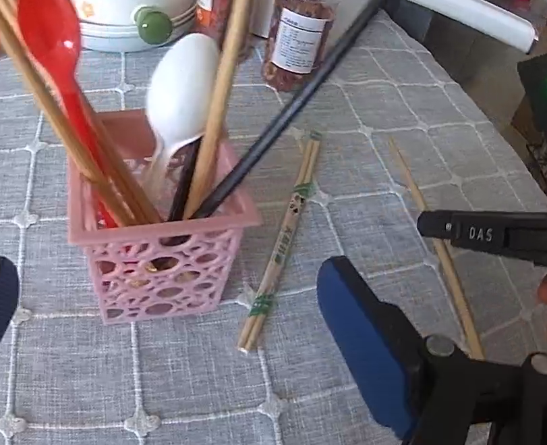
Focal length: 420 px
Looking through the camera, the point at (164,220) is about 21 centimeters away.
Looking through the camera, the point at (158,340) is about 23 centimeters away.
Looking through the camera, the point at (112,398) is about 20 centimeters away.
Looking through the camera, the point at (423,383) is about 8 centimeters away.
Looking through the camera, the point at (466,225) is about 20 centimeters away.
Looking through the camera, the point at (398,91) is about 43 centimeters away.
